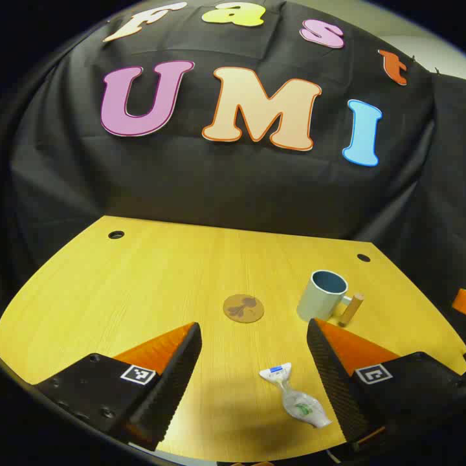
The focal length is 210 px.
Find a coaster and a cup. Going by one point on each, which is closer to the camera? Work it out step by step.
Coaster: at (243, 308), depth ~ 38.9 cm
Cup: at (321, 296), depth ~ 33.4 cm
Compare the depths: 33.4 < 38.9
Closer to the camera: cup
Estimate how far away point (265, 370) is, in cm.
25.9
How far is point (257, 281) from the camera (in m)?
0.482
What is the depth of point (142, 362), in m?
0.075
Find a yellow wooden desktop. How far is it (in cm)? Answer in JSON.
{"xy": [133, 285], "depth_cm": 37.0}
